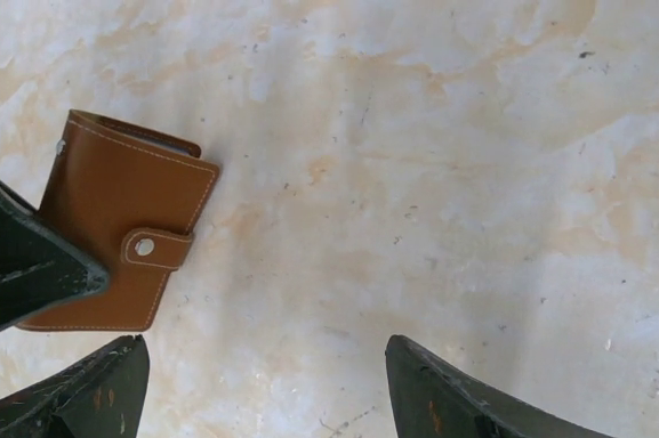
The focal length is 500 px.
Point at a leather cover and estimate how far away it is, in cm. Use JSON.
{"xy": [131, 181], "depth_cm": 22.2}
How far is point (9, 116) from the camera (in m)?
0.349
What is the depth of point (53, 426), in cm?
8.6
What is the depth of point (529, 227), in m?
0.188
